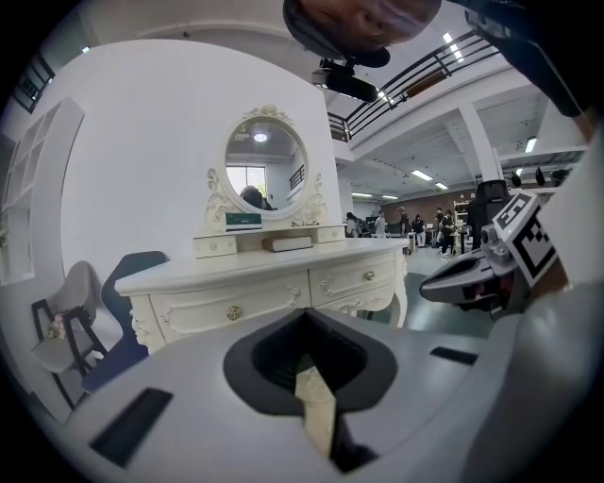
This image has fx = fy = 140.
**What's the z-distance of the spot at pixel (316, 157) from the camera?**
about 0.66 metres

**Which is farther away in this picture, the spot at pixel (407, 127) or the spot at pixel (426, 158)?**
the spot at pixel (426, 158)

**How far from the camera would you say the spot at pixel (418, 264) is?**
about 2.44 metres

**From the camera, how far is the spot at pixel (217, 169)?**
about 0.47 metres

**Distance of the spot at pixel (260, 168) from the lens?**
about 0.57 metres

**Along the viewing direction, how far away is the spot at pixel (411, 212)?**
about 4.49 metres

